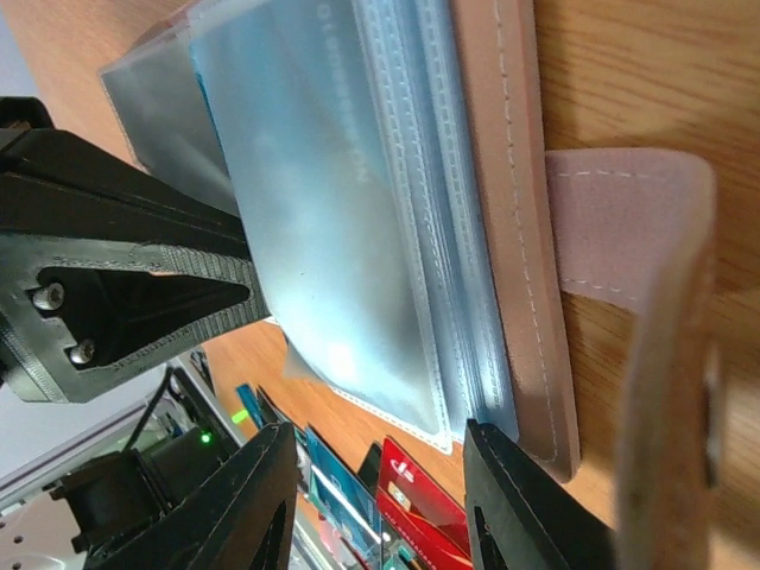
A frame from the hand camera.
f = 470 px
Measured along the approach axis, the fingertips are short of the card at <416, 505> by 4 cm.
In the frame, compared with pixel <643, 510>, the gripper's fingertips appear higher.
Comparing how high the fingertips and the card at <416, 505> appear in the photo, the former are higher.
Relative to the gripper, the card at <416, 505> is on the right.
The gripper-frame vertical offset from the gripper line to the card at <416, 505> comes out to 7 cm down.
